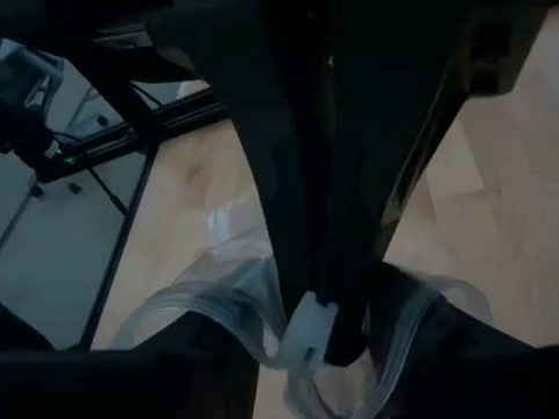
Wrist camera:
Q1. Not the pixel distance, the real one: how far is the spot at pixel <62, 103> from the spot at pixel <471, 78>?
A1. Approx. 331.3cm.

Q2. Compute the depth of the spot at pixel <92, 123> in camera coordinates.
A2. Approx. 245.9cm.

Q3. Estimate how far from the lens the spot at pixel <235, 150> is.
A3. Approx. 51.0cm.

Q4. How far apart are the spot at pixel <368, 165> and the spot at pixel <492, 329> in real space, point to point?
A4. Approx. 3.6cm.

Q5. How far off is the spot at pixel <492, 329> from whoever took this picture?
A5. Approx. 6.5cm.

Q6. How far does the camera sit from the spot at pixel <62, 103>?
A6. Approx. 282.2cm.

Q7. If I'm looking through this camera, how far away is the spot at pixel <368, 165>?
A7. Approx. 7.0cm.

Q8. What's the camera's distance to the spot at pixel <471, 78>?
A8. Approx. 8.0cm.

